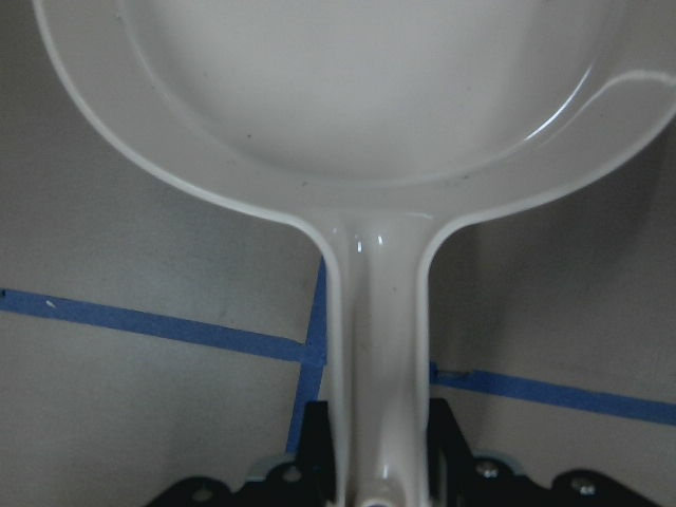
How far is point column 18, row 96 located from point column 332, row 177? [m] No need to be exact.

0.13 m

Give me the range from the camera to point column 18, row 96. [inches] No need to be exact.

8 in

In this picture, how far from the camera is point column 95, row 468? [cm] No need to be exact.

22 cm

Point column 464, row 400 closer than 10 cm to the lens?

nope

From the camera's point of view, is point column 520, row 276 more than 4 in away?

yep

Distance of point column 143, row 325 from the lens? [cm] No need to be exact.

21 cm

